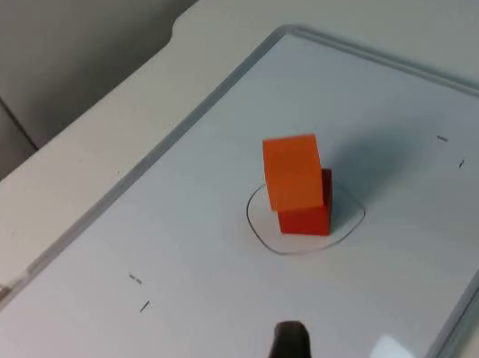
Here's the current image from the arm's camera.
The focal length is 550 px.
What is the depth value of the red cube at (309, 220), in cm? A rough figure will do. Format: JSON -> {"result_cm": 53}
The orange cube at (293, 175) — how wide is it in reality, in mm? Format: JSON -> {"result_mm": 49}
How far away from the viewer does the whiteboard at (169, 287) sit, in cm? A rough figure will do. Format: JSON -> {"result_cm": 55}
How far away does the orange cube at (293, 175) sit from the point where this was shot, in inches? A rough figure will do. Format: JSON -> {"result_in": 19}
